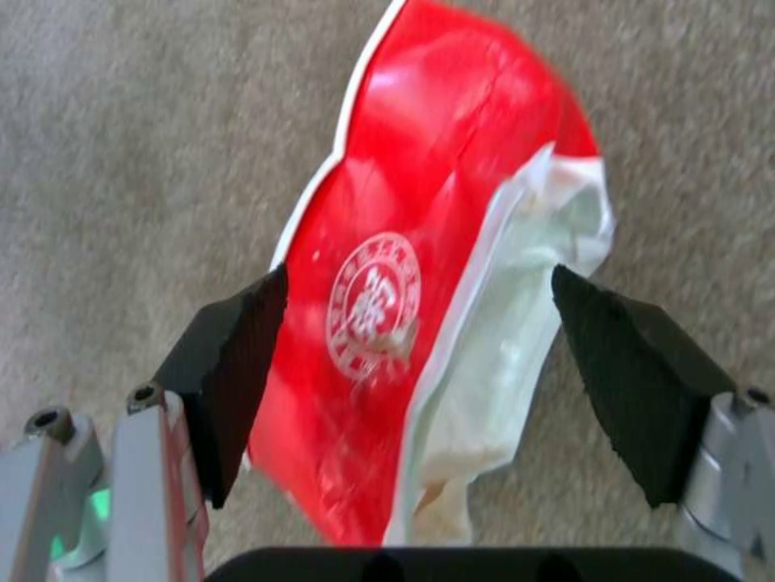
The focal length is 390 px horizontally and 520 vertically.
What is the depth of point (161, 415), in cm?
7.3
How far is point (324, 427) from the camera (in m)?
0.13
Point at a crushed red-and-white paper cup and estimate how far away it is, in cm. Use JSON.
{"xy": [458, 184], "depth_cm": 11.8}
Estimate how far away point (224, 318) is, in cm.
10.0
